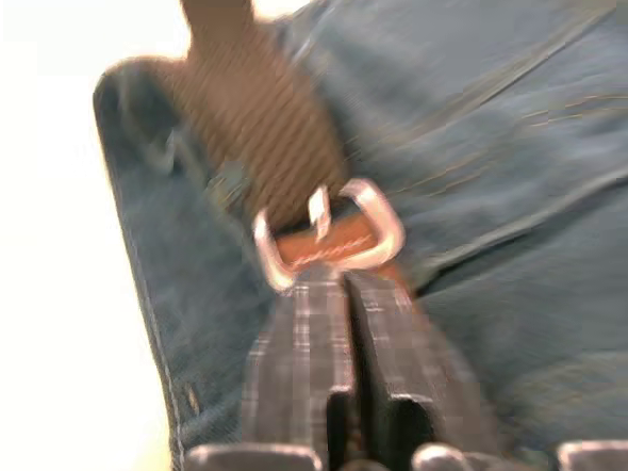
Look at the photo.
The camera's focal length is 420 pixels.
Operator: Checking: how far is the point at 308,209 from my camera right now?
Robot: 12.7 cm
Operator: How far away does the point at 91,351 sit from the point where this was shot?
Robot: 14.2 cm
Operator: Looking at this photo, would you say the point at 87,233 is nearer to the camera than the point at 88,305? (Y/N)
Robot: N
